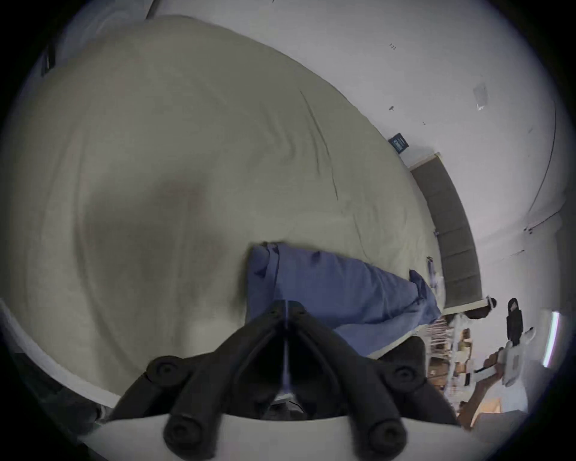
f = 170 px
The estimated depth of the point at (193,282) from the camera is 11.9 cm.
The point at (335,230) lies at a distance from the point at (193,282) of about 19.4 cm.
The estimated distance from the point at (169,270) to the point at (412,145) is 157.7 cm.
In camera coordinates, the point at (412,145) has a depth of 100.9 cm.
